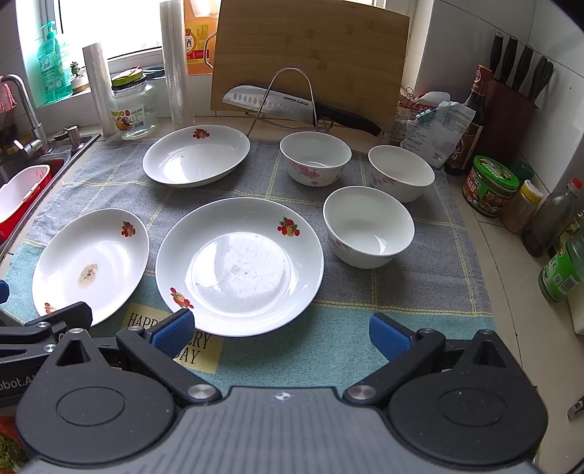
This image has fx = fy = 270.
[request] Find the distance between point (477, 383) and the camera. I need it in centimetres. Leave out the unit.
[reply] 4.9
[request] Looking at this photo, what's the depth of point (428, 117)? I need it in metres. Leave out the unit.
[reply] 0.414
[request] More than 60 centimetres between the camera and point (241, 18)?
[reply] No.
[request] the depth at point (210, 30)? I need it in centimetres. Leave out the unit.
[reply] 42.1
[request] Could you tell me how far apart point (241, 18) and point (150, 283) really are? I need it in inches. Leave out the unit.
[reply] 19.1
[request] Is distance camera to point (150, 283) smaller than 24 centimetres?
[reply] No.
